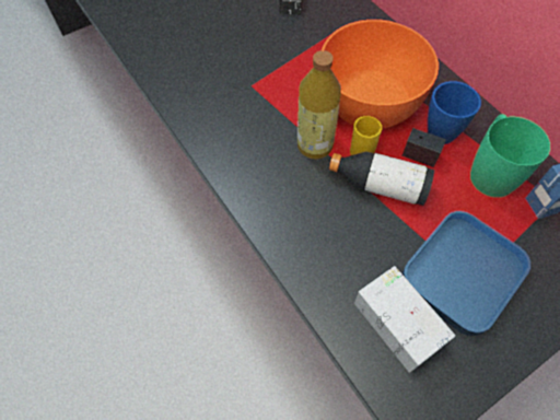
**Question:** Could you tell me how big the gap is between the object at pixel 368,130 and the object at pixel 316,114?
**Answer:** approximately 31 mm

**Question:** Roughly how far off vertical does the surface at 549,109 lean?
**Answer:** approximately 0 degrees

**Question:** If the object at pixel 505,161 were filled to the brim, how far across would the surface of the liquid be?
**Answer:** approximately 95 mm

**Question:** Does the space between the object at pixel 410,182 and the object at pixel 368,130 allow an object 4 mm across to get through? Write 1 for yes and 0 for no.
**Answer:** 1

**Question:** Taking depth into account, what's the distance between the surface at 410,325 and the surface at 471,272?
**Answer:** approximately 167 mm

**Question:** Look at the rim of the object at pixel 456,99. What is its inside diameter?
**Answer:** approximately 77 mm

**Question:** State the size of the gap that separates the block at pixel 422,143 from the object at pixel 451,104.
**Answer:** approximately 13 mm

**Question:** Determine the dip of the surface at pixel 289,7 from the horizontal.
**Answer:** approximately 90 degrees

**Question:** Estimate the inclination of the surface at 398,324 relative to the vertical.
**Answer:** approximately 90 degrees

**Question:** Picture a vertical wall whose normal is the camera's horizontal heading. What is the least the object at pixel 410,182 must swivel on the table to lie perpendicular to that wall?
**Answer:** approximately 70 degrees

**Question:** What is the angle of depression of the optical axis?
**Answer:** approximately 61 degrees

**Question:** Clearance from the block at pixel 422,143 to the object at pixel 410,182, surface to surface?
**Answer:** approximately 36 mm

